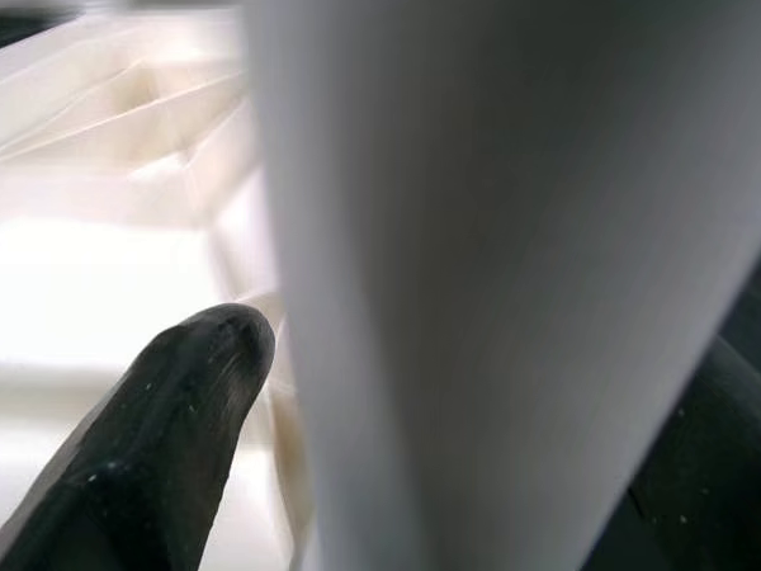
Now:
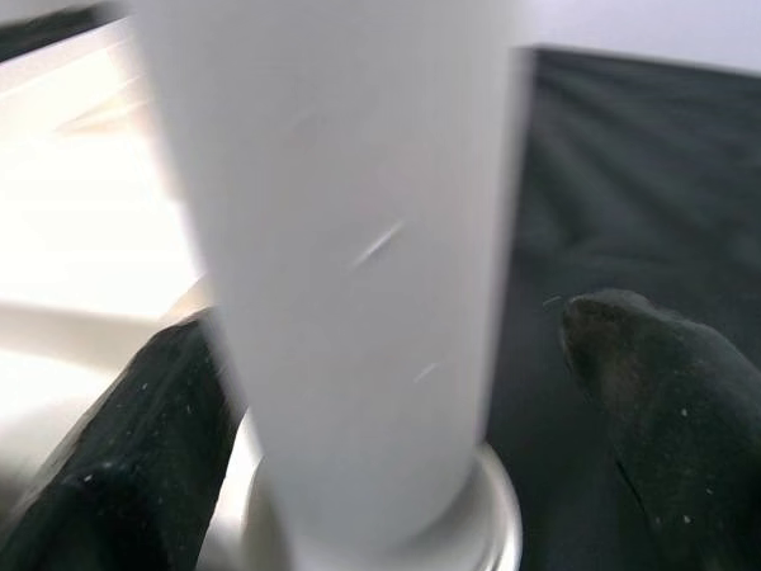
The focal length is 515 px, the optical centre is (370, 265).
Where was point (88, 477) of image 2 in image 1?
on the gripper
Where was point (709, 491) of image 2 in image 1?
on the gripper
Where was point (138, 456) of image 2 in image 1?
on the gripper
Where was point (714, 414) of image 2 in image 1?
on the gripper
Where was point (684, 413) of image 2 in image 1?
on the gripper
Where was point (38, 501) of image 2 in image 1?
on the gripper
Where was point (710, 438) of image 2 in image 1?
on the gripper
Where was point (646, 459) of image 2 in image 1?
on the gripper
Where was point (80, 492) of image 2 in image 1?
on the gripper
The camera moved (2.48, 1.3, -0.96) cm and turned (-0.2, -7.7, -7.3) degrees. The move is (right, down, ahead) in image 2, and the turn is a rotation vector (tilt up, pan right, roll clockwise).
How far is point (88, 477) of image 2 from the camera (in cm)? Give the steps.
Match in image 1: it moves with the camera, so can't triangulate
Depth ≈ 5.6 cm
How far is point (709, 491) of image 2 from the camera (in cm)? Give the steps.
Match in image 1: it moves with the camera, so can't triangulate
Depth ≈ 6.0 cm
